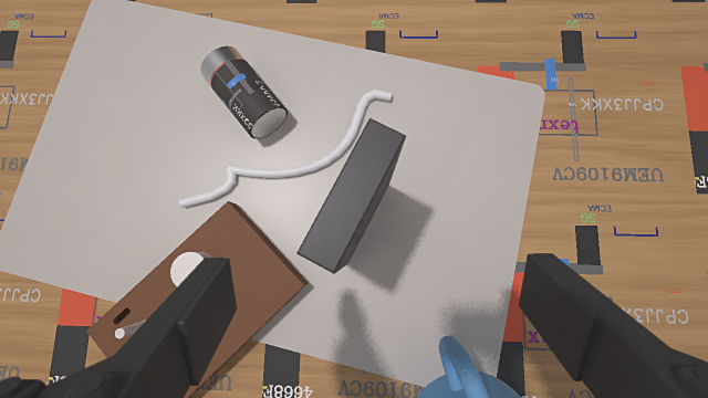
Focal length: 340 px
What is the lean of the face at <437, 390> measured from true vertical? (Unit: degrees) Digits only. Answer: 0
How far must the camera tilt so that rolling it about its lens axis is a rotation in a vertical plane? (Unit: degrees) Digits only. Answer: 81
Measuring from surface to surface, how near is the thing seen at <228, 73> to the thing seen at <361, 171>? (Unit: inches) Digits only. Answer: 2.9
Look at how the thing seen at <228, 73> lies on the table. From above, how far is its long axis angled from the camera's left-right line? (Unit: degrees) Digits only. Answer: 51
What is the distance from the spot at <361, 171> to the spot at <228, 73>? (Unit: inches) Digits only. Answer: 5.9
